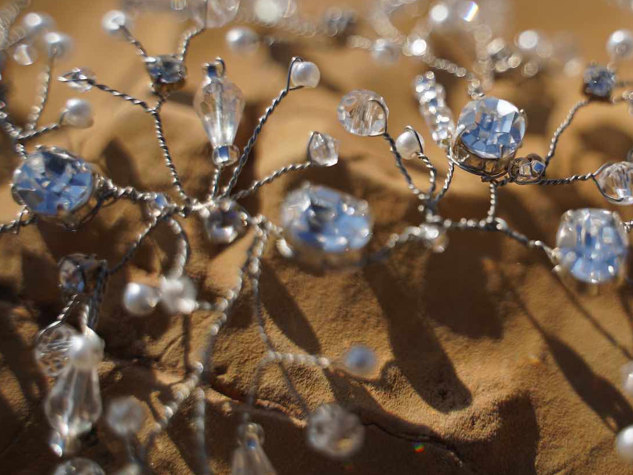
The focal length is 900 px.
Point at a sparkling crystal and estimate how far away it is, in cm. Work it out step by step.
Pixel: (219, 106)
Endpoints: (214, 62), (223, 146)
Apparent span = √((223 − 214)² + (146 − 62)²) = 84 px
True span ≈ 1.1 cm
Distance = focal length × true span ÷ apparent span = 900 × 1.1 ÷ 84 = 11.8 cm
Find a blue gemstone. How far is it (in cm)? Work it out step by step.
Pixel: (325, 220)
Endpoints: (280, 211), (371, 229)
Apparent span = √((371 − 280)² + (229 − 211)²) = 93 px
True span ≈ 1.1 cm
Distance = focal length × true span ÷ apparent span = 900 × 1.1 ÷ 93 = 10.6 cm
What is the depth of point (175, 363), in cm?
11.2
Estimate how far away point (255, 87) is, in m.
0.136
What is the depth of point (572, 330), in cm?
11.7
